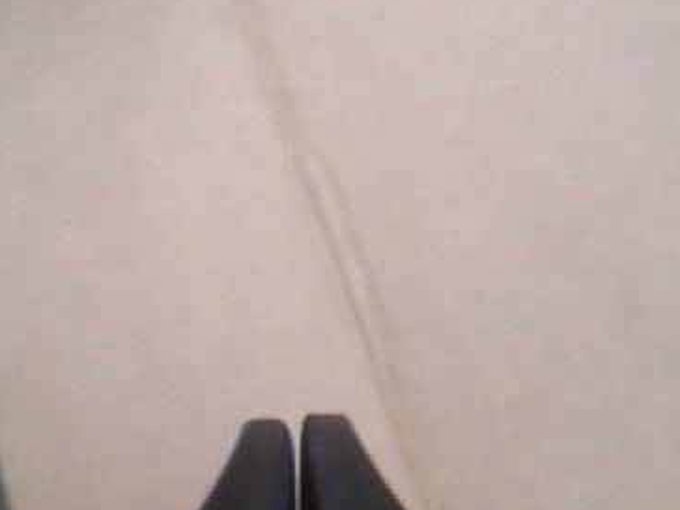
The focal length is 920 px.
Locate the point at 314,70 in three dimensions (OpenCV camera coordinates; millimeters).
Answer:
(-8, -55, 275)

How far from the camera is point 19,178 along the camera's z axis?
269 millimetres

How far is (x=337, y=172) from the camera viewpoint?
0.890ft

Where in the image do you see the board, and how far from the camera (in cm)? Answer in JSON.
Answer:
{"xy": [538, 215], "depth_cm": 27.1}

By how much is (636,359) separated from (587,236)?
0.037 metres

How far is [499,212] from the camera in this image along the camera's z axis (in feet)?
0.889

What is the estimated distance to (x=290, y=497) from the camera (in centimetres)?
9.7

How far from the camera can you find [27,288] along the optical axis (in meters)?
0.264

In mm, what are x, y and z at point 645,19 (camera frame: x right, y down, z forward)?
(90, -70, 279)

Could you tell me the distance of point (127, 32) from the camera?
10.86 inches

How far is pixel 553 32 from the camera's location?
0.278 meters

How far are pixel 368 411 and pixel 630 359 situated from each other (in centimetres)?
7.5

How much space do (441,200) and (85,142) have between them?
0.351 feet

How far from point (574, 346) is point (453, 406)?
3.8cm

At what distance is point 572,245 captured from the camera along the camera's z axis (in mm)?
270
